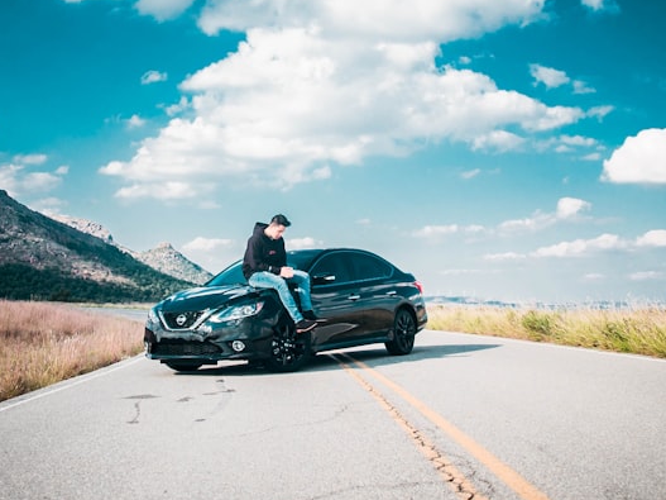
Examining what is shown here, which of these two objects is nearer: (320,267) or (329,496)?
(329,496)

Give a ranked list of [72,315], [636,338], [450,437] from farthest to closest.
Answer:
[72,315], [636,338], [450,437]

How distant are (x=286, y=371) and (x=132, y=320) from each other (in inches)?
786

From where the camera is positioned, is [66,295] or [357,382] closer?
[357,382]

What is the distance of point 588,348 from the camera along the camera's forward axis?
13739mm

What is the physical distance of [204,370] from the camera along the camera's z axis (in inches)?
418

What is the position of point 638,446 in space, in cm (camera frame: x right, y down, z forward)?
(211, 135, 482)

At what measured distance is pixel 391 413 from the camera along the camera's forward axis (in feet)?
20.6

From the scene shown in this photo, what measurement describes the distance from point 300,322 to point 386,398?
313 centimetres

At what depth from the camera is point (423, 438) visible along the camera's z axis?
519 centimetres

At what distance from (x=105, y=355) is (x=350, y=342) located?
504 cm

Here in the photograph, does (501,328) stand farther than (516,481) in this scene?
Yes

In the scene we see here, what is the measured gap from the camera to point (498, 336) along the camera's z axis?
1865cm

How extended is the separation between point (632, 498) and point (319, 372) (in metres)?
6.52

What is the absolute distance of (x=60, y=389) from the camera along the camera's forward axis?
8.62m

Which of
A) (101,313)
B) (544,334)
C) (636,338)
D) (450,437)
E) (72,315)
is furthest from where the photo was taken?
(101,313)

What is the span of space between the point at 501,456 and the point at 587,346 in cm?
1079

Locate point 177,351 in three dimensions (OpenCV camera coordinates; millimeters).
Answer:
(-2182, 1414, 9328)

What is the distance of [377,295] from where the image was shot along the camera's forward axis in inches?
472

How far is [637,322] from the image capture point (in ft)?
45.9

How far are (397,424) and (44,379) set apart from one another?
242 inches

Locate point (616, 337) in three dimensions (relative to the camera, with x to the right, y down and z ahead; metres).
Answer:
(5.60, 1.73, 13.73)

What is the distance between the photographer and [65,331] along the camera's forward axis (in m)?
21.3
